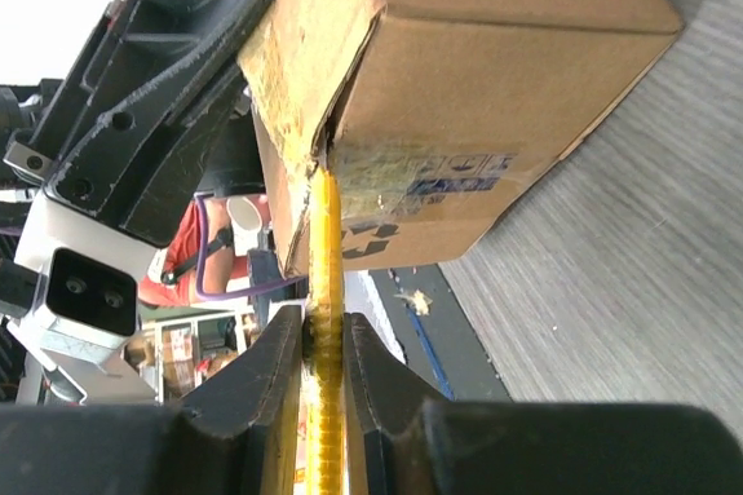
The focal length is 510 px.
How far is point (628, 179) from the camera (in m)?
0.163
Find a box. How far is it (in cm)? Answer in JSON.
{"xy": [451, 70], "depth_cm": 13.3}
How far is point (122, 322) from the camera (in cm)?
22.7
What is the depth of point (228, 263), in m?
1.576
